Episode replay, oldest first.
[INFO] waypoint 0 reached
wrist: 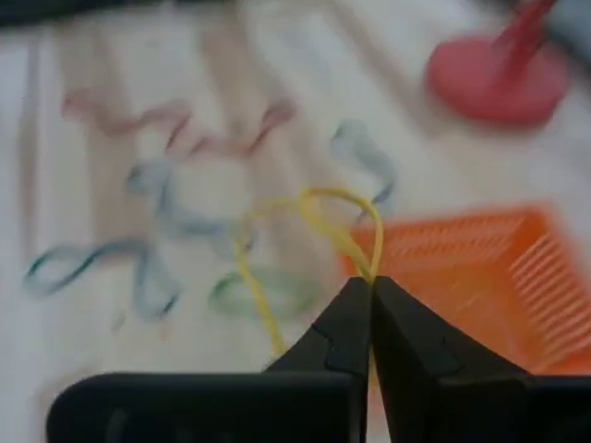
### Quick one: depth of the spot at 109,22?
~53.7cm

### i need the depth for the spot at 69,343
~29.1cm

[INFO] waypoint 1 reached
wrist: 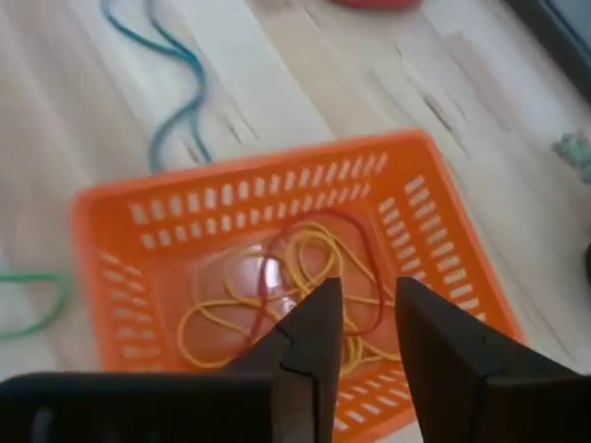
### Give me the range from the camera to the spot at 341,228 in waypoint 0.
~32.8cm

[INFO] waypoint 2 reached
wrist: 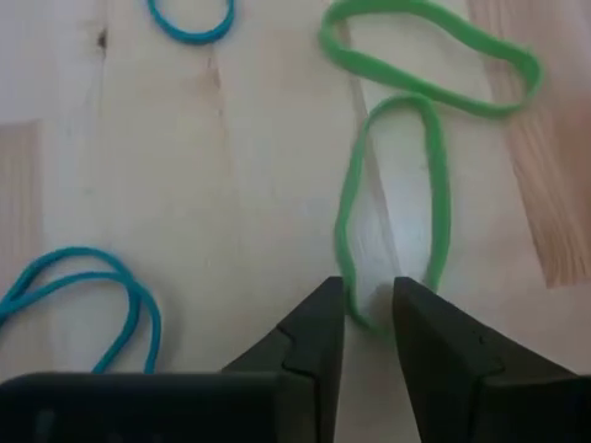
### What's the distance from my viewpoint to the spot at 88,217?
~11.7cm

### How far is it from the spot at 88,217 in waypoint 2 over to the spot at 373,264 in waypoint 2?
~8.1cm

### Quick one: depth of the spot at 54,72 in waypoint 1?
~22.2cm

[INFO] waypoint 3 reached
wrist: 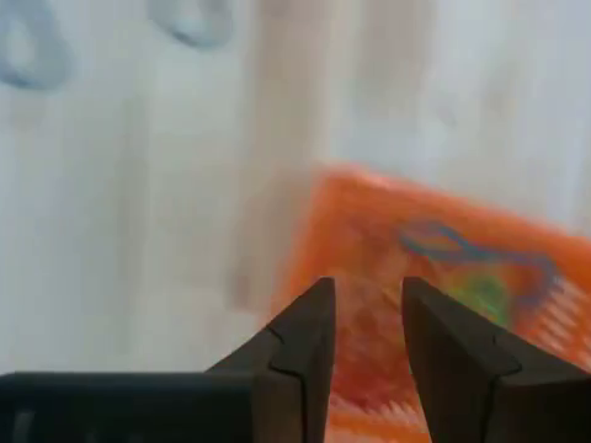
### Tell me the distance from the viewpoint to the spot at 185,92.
~18.1cm

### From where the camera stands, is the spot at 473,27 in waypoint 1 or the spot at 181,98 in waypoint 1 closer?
The spot at 181,98 in waypoint 1

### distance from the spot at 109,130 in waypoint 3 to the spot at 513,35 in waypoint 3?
~19.1cm

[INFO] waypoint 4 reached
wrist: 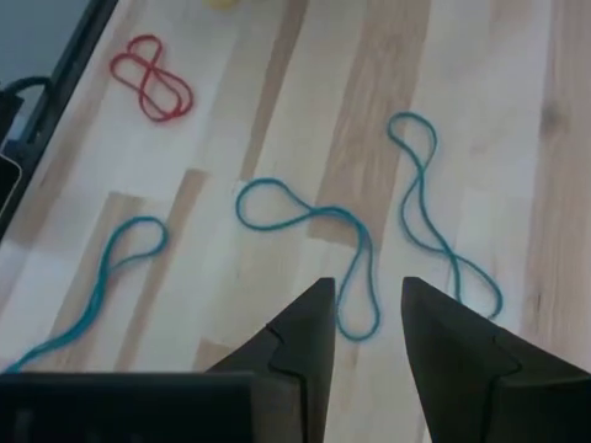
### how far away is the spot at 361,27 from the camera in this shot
~28.9cm

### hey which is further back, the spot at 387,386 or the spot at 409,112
The spot at 409,112

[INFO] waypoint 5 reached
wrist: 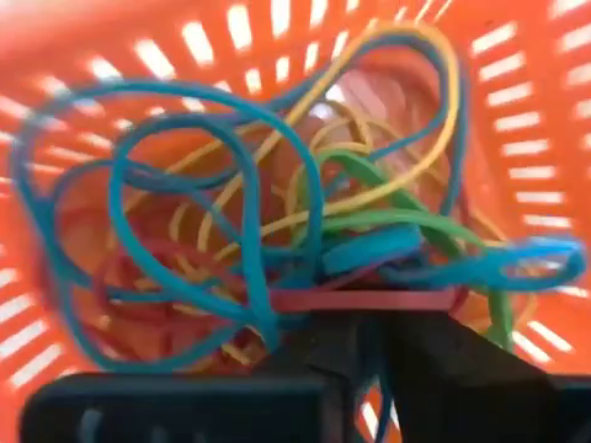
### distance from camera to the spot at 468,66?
~10.4cm

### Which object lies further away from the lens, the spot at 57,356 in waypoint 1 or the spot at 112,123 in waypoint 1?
The spot at 112,123 in waypoint 1

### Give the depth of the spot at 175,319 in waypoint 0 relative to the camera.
~29.6cm

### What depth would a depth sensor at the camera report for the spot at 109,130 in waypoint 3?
~18.2cm

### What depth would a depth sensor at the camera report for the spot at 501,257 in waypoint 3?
~18.3cm

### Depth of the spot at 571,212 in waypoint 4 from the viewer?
~23.6cm

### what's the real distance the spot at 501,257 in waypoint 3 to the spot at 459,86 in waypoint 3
~8.5cm

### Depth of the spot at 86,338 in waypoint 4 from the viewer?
~24.2cm

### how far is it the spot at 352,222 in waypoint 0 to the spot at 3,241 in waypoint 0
~28.4cm

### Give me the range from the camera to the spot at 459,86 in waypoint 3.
~18.6cm

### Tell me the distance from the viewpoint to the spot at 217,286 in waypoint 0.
~30.9cm

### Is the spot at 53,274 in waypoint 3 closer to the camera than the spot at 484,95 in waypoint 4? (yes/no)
Yes

